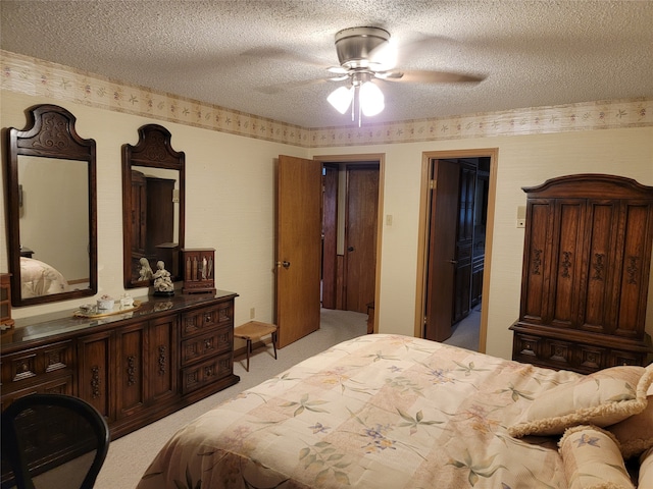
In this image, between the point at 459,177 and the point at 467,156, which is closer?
the point at 467,156

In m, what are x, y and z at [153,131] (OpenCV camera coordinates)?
(-1.32, -0.86, 3.26)

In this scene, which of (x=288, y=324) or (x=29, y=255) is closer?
(x=29, y=255)

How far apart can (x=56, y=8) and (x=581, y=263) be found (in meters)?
3.42

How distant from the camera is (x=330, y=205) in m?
6.07

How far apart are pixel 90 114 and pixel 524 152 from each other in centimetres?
339

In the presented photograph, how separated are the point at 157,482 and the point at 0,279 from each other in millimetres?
1587

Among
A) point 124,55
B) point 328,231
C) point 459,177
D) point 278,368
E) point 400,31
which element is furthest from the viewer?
point 328,231

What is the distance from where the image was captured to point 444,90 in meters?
3.10

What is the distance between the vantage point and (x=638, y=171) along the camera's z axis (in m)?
3.20

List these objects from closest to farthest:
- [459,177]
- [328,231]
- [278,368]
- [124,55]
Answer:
[124,55]
[278,368]
[459,177]
[328,231]

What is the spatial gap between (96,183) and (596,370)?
12.1ft

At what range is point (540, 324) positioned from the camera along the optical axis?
10.5ft

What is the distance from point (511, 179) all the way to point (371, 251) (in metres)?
2.44

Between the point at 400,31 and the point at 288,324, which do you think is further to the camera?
the point at 288,324

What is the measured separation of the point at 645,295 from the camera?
283 centimetres

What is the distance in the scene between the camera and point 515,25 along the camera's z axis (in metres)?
1.96

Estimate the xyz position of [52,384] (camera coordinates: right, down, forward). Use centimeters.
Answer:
(-153, 79, 239)

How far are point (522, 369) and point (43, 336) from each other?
259 centimetres

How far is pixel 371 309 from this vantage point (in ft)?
15.5

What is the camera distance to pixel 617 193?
2.85 metres

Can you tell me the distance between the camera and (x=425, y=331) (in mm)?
4406

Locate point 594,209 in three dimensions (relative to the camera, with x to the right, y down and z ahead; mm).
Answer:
(1846, -243, 2943)
